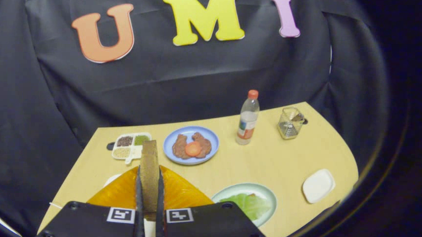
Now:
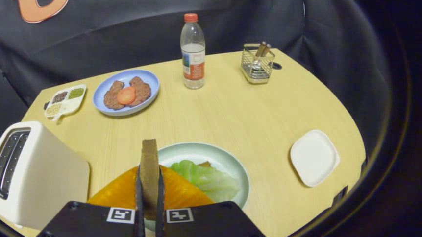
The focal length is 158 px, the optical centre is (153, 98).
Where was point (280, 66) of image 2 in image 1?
[306, 121]
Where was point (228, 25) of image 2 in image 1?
[268, 81]
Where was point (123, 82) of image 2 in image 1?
[186, 136]
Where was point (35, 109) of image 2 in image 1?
[96, 147]
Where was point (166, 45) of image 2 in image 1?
[218, 102]
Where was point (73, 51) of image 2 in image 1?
[134, 97]
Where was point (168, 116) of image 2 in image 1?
[226, 166]
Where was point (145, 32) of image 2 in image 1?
[201, 88]
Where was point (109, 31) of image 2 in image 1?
[170, 84]
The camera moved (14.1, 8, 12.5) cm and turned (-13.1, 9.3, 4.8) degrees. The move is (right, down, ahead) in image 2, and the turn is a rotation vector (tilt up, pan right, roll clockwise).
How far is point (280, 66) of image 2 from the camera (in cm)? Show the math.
Match in image 1: (306, 121)
Lens distortion: too large to triangulate
Depth ≈ 45.4 cm
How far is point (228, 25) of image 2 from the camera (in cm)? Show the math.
Match in image 1: (268, 81)
Lens distortion: too large to triangulate
Depth ≈ 61.4 cm
